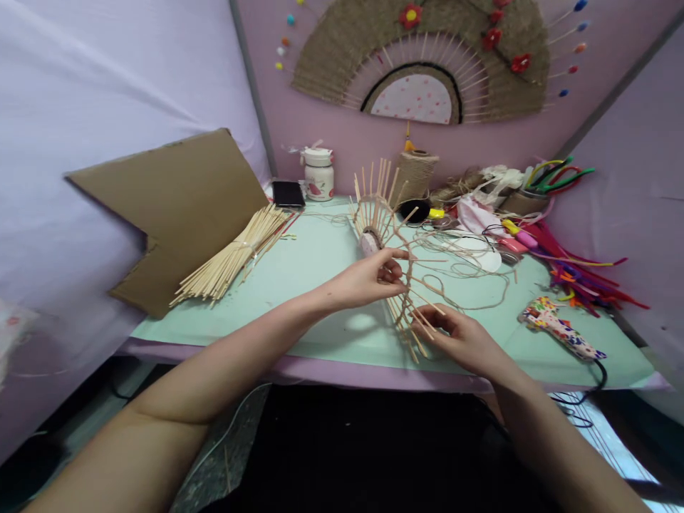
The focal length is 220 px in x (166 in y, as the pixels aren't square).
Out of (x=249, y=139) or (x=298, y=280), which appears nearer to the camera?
(x=298, y=280)

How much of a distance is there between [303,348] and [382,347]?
11.6cm

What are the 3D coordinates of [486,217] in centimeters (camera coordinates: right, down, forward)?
(36.9, -13.4, 55.0)

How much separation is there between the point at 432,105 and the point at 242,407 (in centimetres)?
136.5

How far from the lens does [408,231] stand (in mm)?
572

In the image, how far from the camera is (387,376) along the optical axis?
30.8cm

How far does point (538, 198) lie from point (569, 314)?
1.264 feet

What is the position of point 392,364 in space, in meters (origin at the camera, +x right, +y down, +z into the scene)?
(0.072, 0.202, 0.313)

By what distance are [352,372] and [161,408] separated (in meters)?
0.206

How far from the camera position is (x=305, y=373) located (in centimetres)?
31.3

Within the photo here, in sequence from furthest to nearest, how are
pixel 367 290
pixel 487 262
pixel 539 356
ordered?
pixel 487 262 > pixel 539 356 > pixel 367 290

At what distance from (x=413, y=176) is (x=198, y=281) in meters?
0.535

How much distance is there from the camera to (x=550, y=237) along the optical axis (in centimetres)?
51.0

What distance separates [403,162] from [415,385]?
587mm

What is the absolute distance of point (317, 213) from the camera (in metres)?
0.612

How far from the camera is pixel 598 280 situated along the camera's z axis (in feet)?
1.303

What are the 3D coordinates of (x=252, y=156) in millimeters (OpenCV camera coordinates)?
(-216, -323, 558)

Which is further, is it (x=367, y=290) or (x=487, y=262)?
(x=487, y=262)

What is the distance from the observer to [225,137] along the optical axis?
1.440ft

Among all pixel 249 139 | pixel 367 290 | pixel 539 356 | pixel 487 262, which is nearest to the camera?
pixel 367 290

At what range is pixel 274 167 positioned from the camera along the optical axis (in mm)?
671

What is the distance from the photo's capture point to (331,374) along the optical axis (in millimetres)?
311

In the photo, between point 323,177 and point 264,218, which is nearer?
point 264,218
